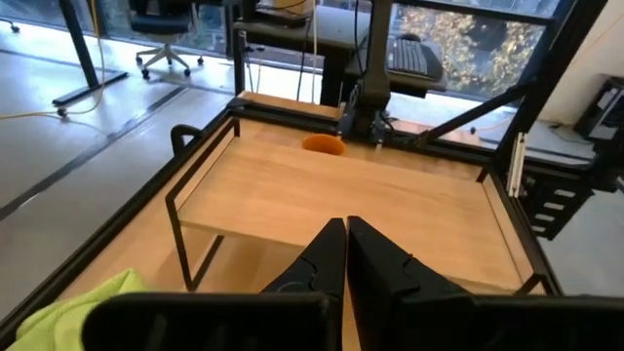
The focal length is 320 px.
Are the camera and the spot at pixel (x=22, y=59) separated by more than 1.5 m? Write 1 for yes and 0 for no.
1
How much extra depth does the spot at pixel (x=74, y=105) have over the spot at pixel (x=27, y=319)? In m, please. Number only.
2.03
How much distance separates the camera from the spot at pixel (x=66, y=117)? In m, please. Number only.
2.29
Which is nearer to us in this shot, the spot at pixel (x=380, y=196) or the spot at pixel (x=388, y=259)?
spot at pixel (x=388, y=259)
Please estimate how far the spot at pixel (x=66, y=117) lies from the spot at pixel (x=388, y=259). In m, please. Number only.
2.92
